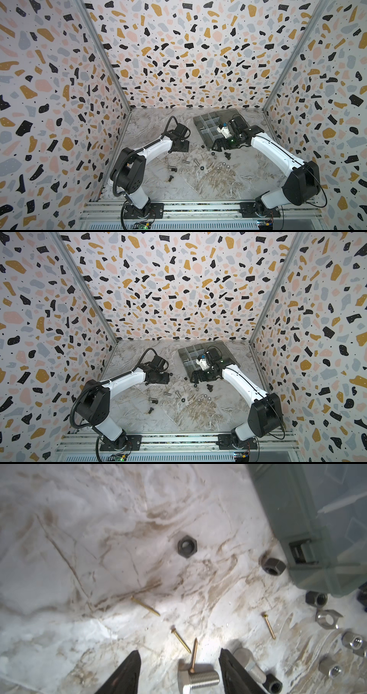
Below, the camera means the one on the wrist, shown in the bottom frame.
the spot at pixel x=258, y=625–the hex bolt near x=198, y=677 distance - 0.10 meters
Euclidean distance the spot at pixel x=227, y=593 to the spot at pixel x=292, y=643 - 0.12 meters
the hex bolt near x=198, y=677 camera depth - 0.16 meters
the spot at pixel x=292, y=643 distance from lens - 0.19 meters
